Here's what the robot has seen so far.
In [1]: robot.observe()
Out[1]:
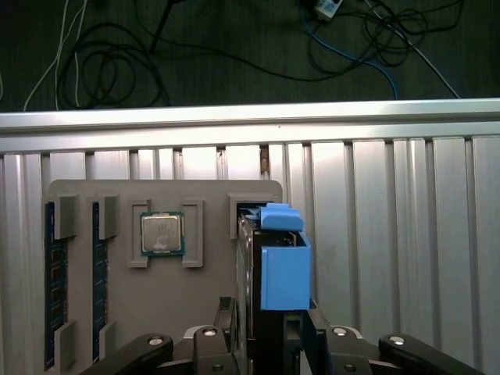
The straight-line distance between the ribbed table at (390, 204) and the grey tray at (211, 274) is 180 mm.
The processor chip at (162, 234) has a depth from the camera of 261 mm.
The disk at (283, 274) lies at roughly 126 mm from the camera.
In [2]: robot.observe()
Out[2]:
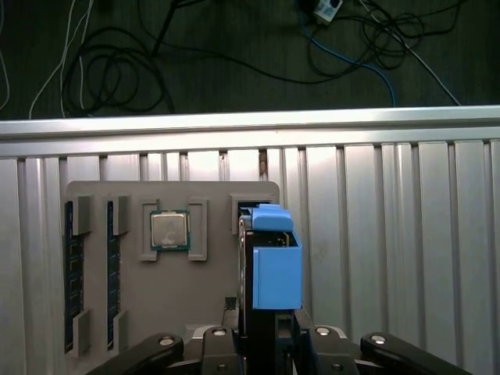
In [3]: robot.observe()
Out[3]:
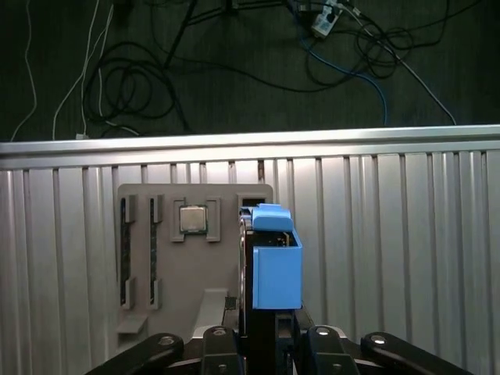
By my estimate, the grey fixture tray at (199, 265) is 413 mm from the camera.
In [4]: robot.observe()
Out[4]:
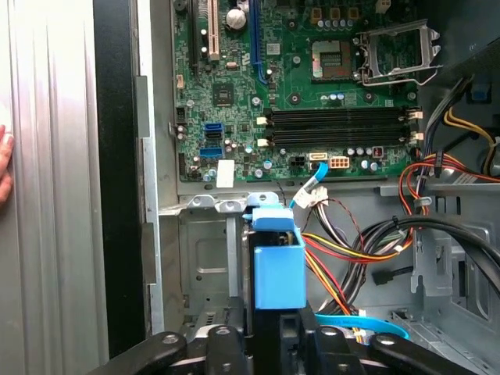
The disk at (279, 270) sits 125 mm from the camera.
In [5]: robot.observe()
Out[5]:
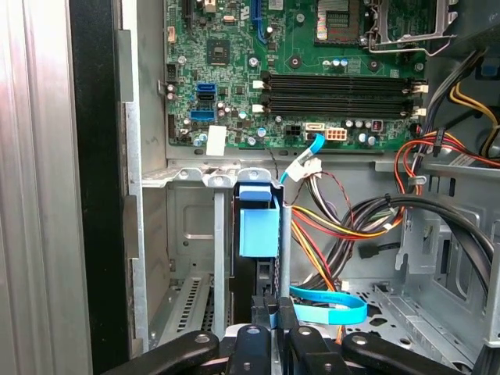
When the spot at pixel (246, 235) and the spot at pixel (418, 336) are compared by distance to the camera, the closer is the spot at pixel (246, 235).
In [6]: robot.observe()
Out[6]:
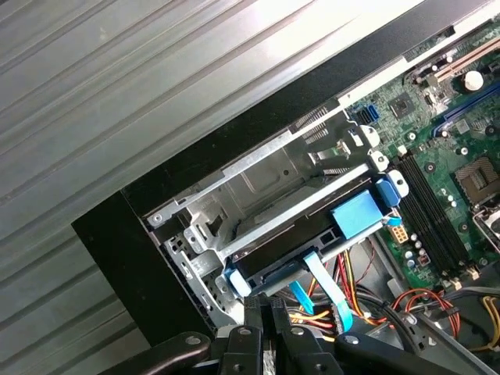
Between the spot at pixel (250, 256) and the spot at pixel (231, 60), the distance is 236 mm.
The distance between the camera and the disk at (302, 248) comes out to 189 mm.
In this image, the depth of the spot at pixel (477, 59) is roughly 314 mm.
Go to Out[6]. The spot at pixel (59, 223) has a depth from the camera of 344 mm.
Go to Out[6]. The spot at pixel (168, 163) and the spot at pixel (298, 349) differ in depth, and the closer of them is the spot at pixel (298, 349).
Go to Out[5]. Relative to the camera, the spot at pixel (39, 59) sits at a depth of 295 mm.
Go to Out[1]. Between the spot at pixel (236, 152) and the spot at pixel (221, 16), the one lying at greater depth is the spot at pixel (221, 16).
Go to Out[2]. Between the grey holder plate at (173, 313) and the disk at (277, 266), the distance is 220 mm.
